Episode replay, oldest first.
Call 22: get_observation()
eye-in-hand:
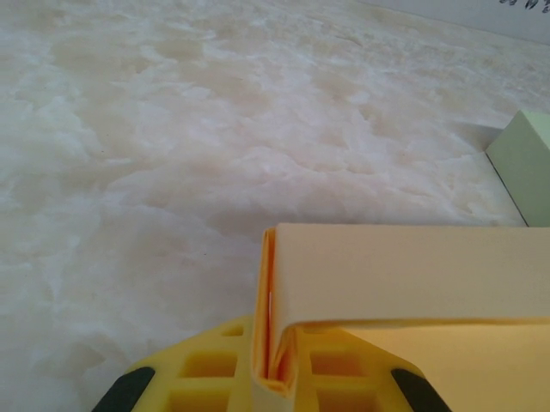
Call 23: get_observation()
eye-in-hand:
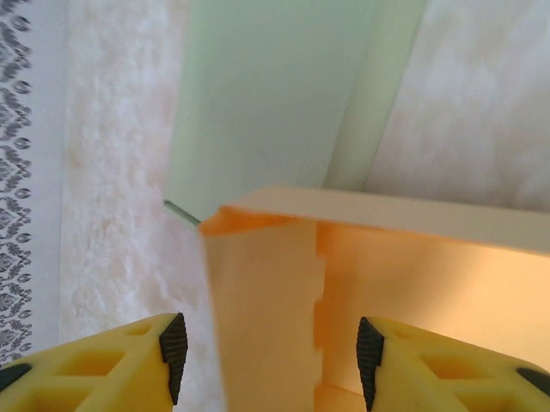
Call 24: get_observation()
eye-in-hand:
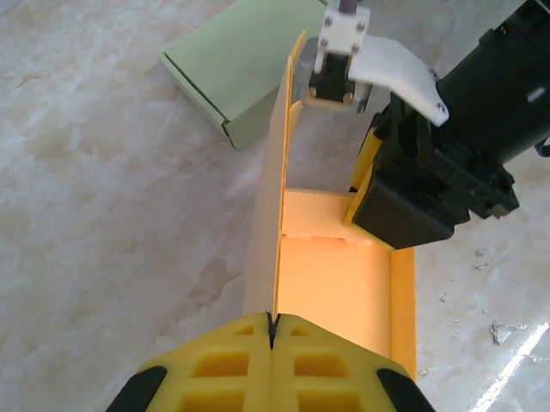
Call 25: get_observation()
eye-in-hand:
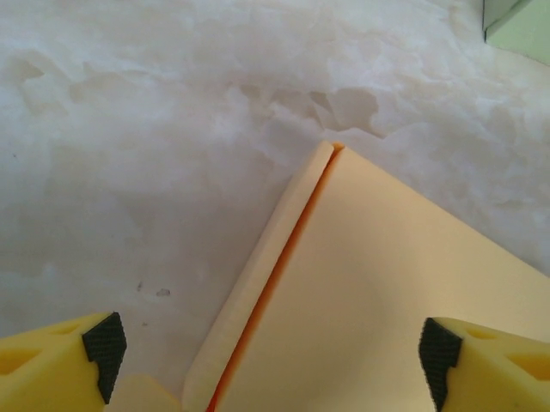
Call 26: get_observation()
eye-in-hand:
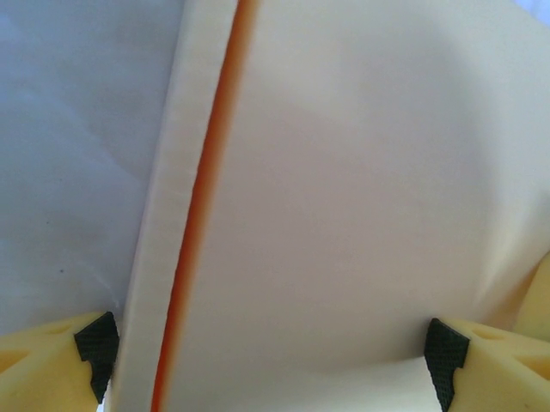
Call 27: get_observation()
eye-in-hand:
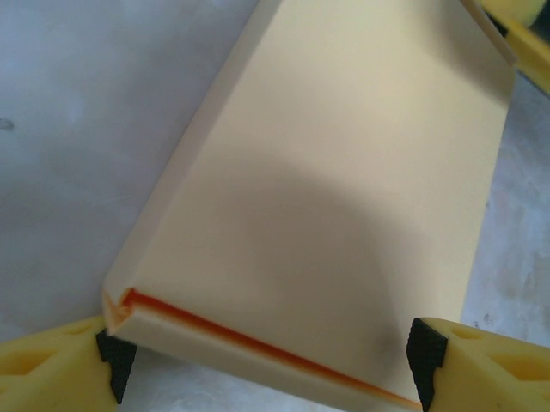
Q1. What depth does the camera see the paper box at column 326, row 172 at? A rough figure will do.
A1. Approx. 10 centimeters.

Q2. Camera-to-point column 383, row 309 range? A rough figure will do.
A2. Approx. 10 centimeters.

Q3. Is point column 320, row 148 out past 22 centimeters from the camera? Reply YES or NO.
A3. NO.

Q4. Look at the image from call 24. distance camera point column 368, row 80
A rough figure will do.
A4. Approx. 16 centimeters.

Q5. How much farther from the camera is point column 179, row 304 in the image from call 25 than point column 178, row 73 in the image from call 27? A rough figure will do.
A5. 3 centimeters.

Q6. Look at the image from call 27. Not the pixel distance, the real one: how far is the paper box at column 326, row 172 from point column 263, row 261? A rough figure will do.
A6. Approx. 3 centimeters.

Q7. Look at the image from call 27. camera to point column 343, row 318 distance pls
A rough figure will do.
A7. Approx. 10 centimeters.

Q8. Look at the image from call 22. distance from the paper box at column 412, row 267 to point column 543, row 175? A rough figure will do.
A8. Approx. 19 centimeters.

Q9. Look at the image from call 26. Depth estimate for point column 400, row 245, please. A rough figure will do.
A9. Approx. 11 centimeters.

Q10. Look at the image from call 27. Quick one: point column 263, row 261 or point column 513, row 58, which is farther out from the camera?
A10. Point column 513, row 58.

